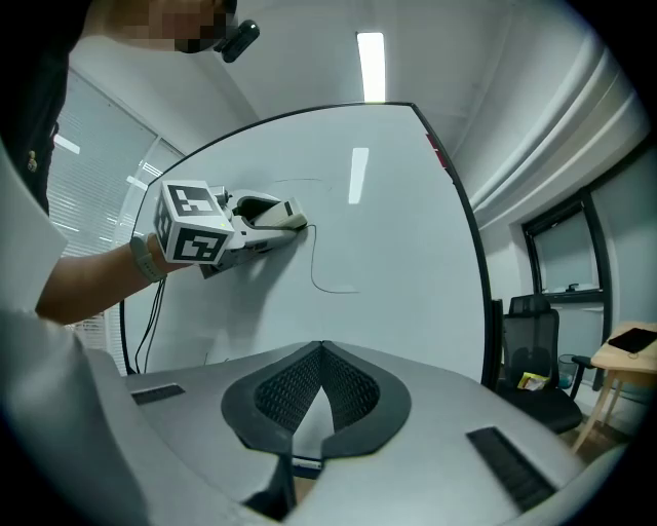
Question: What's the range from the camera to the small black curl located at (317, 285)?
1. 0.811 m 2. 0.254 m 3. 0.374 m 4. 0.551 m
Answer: 2

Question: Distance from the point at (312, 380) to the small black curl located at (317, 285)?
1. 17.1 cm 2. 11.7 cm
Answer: 1

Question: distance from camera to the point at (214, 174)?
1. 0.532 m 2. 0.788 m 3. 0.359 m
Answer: 3

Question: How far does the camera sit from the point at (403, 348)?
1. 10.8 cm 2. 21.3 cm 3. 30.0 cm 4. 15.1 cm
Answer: 2

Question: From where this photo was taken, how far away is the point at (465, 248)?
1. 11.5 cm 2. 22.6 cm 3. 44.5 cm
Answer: 2

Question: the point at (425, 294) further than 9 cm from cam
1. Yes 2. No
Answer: 1

